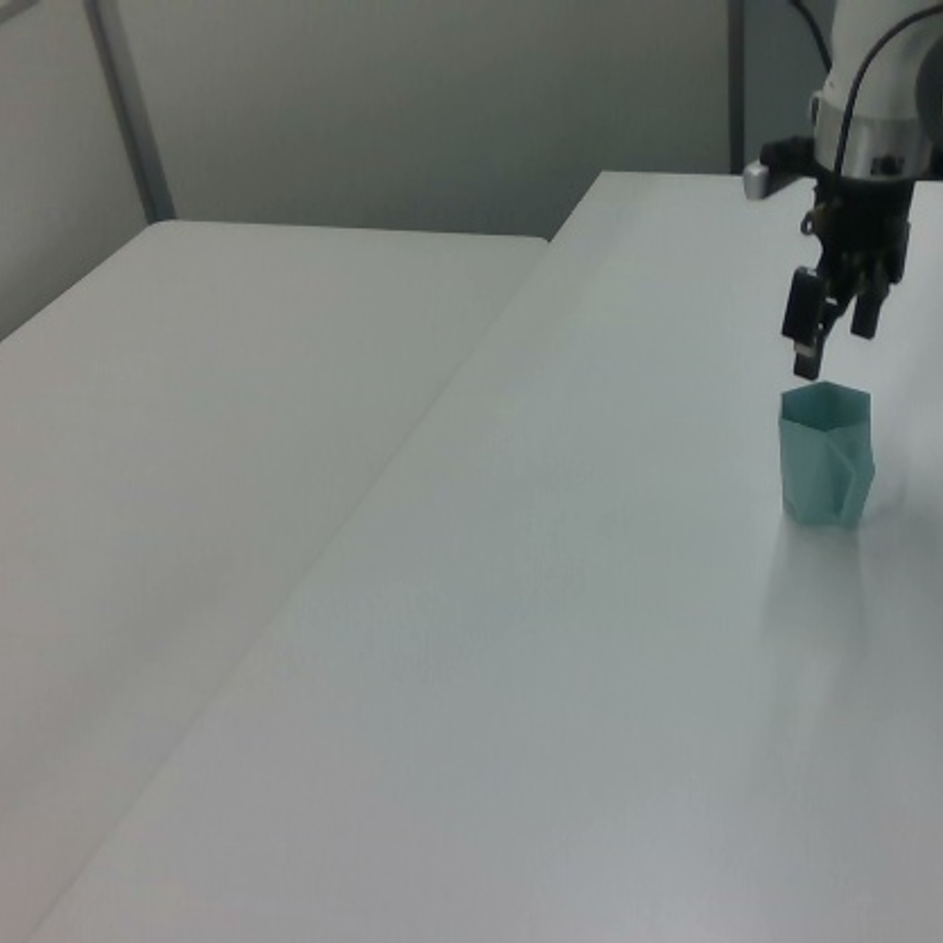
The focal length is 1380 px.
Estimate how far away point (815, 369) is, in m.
1.140
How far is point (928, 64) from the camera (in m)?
0.915
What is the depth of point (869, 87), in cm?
100.2
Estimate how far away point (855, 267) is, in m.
1.106
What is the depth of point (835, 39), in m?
1.008
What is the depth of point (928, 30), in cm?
97.1
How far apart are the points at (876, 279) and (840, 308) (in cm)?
6.4
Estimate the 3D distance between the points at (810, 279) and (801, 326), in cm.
4.1
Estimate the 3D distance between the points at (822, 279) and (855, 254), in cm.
5.1
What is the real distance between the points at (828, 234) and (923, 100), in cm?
17.2
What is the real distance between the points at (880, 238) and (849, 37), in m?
0.158
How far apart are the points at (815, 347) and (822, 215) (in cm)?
10.6
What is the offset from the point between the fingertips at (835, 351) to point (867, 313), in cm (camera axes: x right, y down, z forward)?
3.0, -3.5, 1.3
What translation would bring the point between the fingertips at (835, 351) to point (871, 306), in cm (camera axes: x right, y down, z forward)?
3.3, -4.0, 0.6
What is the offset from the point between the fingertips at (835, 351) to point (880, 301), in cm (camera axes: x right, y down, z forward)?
3.8, -4.2, -0.1
